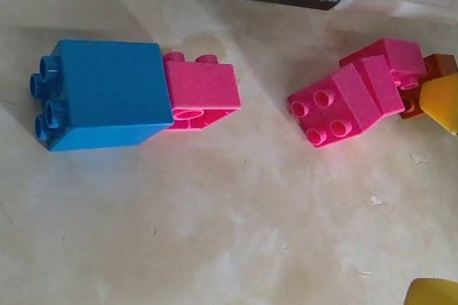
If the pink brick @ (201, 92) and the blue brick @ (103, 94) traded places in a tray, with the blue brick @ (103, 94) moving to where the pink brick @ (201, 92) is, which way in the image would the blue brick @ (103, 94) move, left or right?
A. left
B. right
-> B
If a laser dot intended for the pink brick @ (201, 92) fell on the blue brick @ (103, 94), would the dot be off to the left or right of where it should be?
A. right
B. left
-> B
